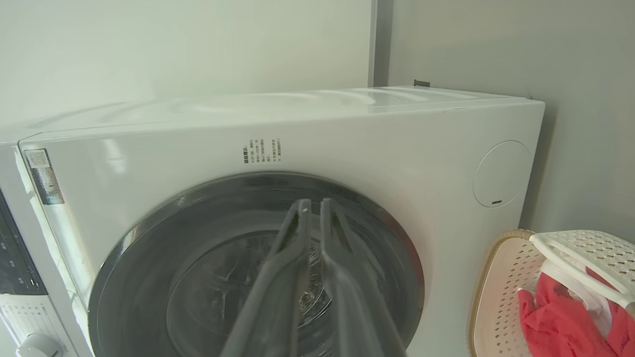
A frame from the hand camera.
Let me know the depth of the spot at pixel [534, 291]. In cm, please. approximately 44.8 centimeters
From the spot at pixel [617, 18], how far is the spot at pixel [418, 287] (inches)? approximately 17.9 inches
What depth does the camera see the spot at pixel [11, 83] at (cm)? approximately 83.1 centimeters
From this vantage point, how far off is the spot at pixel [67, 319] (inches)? approximately 17.4 inches
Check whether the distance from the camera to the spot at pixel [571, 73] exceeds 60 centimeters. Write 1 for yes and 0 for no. 0
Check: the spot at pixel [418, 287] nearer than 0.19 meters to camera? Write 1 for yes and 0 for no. 0
